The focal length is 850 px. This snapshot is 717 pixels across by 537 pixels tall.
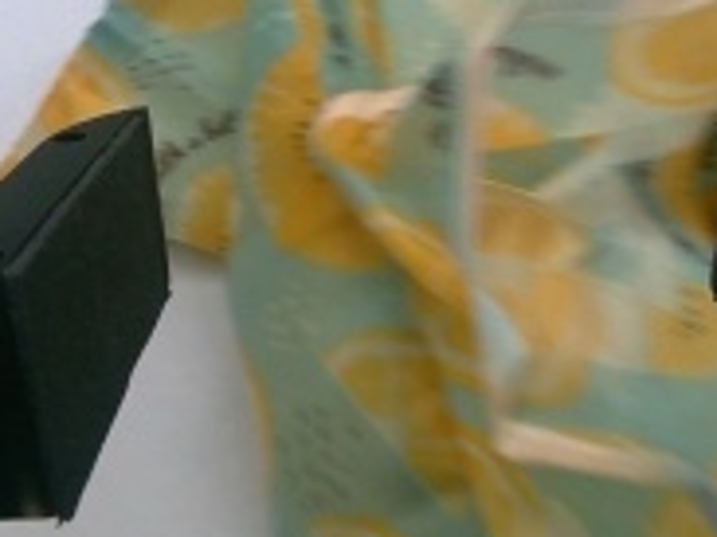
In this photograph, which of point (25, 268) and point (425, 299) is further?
point (425, 299)

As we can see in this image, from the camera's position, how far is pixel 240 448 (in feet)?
0.614

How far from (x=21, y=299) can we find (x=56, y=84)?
0.470 ft

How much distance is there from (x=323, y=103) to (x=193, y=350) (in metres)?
0.068

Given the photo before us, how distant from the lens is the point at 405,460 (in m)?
0.150

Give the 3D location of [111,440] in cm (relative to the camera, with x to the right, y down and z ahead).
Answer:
(-5.2, 3.6, 18.7)

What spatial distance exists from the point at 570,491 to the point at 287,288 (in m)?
0.063

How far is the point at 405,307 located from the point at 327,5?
6.9 cm

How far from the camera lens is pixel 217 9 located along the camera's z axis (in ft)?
0.651

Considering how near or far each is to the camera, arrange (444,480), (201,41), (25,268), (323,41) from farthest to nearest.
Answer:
(201,41) → (323,41) → (444,480) → (25,268)

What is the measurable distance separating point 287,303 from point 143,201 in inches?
2.56

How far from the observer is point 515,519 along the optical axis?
5.39 inches

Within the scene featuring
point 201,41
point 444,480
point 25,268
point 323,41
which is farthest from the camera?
point 201,41

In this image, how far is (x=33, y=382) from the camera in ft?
0.242

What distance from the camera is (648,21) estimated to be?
0.509 feet

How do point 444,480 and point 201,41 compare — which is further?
point 201,41

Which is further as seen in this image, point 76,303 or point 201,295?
point 201,295

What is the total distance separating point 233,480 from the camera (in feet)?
0.603

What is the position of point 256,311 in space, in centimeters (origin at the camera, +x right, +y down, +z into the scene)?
(-2.0, 0.8, 16.8)

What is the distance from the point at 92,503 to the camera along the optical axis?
180 millimetres

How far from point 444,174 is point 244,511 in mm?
84

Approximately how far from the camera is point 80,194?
3.33 inches

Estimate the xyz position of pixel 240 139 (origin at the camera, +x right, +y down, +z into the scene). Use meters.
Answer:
(-0.024, -0.027, 0.175)
